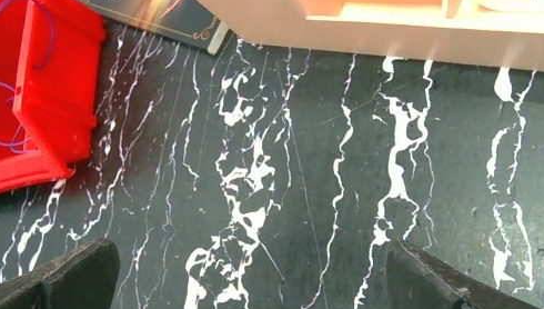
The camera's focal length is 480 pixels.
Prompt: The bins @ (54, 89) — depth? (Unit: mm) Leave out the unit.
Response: 406

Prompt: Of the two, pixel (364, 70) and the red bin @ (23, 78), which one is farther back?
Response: red bin @ (23, 78)

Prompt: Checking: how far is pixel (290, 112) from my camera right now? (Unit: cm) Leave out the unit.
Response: 33.4

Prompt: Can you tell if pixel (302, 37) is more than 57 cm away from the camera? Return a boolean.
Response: false

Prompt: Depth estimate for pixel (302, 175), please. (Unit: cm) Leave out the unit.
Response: 31.5

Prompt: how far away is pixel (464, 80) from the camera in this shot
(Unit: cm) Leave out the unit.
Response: 27.7

